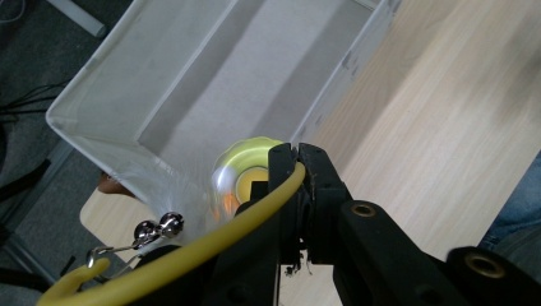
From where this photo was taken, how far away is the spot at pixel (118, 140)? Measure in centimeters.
47.9 cm
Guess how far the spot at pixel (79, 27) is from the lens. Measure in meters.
1.384 m
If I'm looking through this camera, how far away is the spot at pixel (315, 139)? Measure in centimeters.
49.1 cm
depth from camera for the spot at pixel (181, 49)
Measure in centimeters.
50.2 cm
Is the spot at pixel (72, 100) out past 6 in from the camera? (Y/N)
Y
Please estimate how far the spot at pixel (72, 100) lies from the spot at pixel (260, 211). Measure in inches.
15.7 in
